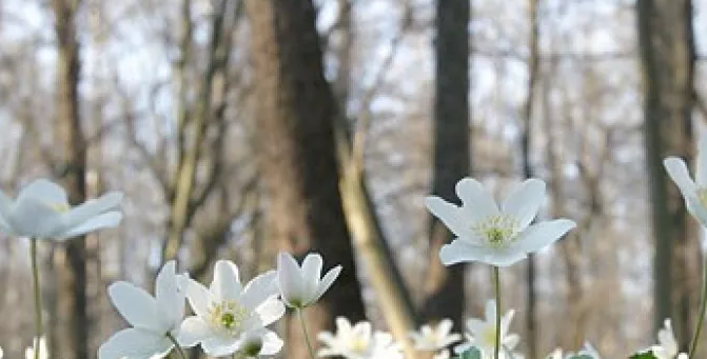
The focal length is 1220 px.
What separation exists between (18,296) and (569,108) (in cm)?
1809

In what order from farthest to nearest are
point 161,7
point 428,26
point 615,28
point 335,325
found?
point 615,28 > point 161,7 > point 428,26 > point 335,325

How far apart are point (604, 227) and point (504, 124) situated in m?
6.04

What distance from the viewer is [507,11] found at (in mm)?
24475

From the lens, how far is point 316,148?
450 centimetres

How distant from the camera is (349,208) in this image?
5.49 metres

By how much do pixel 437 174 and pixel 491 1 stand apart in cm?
1900

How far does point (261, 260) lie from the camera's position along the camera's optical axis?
9090 mm

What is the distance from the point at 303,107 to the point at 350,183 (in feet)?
2.75

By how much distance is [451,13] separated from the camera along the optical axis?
670 centimetres

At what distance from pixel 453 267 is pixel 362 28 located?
1491 centimetres

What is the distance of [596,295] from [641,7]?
15.6 m

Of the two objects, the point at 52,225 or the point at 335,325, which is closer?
the point at 52,225

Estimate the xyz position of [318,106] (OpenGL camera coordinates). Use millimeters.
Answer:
(-131, 272, -4590)

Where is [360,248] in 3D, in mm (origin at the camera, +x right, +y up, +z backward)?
(32, -306, -5370)

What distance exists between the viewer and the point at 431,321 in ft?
19.8

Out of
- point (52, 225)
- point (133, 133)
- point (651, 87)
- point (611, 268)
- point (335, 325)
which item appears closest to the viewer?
point (52, 225)

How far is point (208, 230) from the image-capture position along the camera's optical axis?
1287 cm

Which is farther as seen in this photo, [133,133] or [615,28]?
[615,28]

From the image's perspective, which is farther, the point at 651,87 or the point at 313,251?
the point at 651,87

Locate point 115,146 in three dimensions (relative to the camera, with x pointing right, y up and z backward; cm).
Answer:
(-676, 93, -3455)

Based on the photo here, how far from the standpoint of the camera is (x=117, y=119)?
42.4 ft

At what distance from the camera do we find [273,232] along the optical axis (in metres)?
4.62
